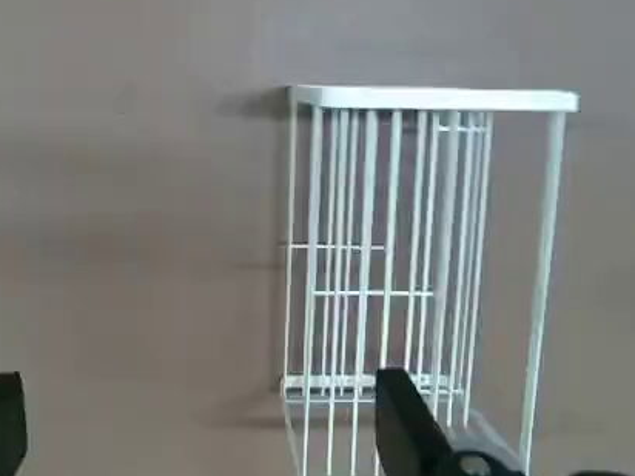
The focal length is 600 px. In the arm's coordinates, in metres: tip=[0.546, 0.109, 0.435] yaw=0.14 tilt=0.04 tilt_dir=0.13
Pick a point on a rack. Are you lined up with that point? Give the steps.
Rack: at (432, 97)
Going straight down, the gripper lands at: (214, 170)
Error right in the image ≈ 0.147 m
Error up in the image ≈ 0.069 m
Image right, in the arm's axes = (cos(yaw), sin(yaw)) = (cos(0.14), sin(0.14)) = (0.990, 0.140)
Image up, in the arm's axes = (-sin(yaw), cos(yaw)) = (-0.140, 0.990)
Move = error right · image right + error up · image up = 0.147 · (0.990, 0.140) + 0.069 · (-0.140, 0.990) = (0.136, 0.089) m
New position = tip + move = (0.546, 0.109) + (0.136, 0.089) = (0.682, 0.198) m
Length of the move = √(0.136² + 0.089²) = 0.163 m
Lined up (within 0.02 m)? 0.163 ≥ 0.02, so no
